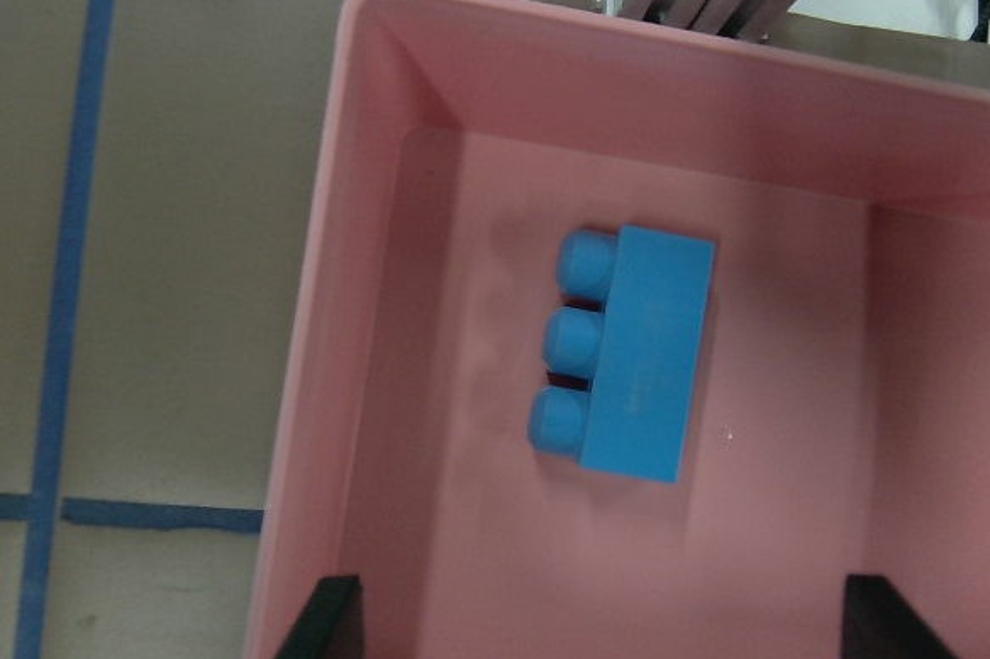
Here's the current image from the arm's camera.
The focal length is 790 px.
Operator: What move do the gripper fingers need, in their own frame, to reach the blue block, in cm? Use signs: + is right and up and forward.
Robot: 2.3, 1.8, 17.5
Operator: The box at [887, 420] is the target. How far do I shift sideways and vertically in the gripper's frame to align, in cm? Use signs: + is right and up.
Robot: 15.1, -2.4
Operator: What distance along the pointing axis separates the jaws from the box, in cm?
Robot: 22.1
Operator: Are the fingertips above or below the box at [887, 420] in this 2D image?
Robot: below
